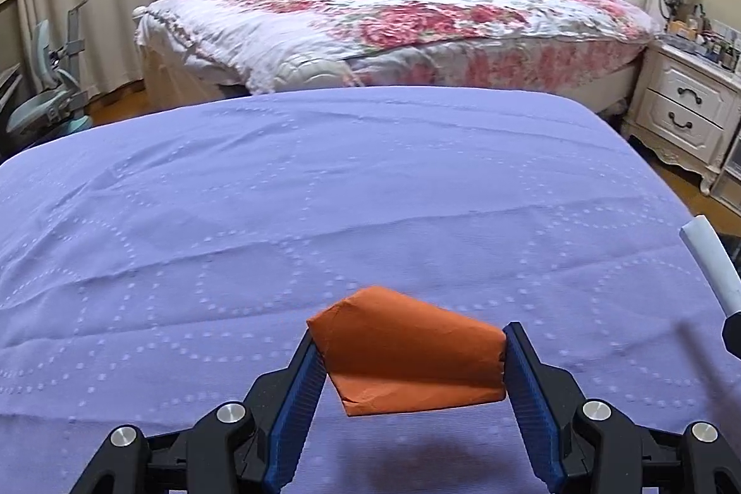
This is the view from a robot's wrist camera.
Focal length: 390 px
The length of the orange paper at (394, 353) is about 54 mm.
The 3D distance between the orange paper at (394, 353) and the purple cloth at (131, 270) comes to 181 mm.
The purple cloth at (131, 270) has a depth from the camera of 186 mm.
